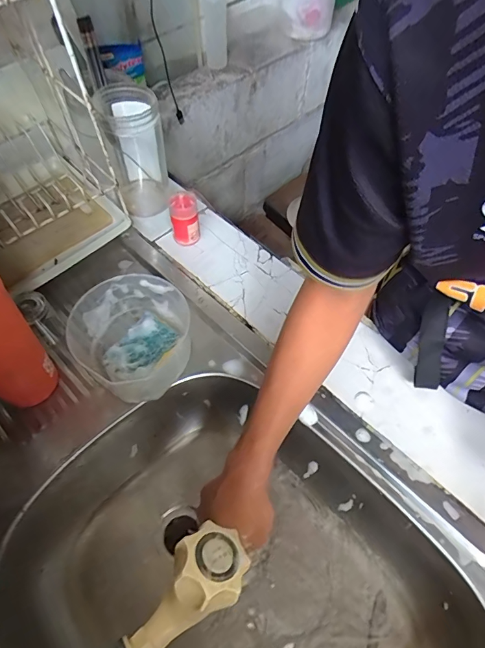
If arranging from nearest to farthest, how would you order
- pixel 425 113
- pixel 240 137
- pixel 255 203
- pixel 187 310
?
pixel 425 113 → pixel 187 310 → pixel 240 137 → pixel 255 203

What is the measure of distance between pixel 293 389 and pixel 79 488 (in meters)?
0.30

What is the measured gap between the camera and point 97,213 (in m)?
0.64

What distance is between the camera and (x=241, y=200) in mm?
1249

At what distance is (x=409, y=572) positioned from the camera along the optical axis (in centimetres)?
46.8

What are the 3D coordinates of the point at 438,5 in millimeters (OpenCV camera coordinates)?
(76, -123, 152)

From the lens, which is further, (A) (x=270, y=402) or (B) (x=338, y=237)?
(A) (x=270, y=402)

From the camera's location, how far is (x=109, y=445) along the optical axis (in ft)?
1.64

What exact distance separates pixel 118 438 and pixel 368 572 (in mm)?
354

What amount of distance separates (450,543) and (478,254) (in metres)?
0.33

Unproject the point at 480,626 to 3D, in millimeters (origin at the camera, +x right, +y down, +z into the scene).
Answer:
(237, 301, 393)

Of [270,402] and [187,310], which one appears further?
[187,310]

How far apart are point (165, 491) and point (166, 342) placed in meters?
0.21

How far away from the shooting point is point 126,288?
0.53 m

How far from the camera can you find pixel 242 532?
404 millimetres

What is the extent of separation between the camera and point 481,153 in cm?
19.4

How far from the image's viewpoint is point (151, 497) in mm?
536

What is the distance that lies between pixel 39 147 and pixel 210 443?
569 millimetres

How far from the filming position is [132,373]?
482 mm

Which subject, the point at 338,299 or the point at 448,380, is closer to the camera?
the point at 338,299

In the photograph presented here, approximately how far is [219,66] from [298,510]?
0.98 meters

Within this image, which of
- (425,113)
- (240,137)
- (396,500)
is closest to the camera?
(425,113)

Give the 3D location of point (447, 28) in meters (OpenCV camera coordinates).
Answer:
(0.081, -0.116, 0.156)
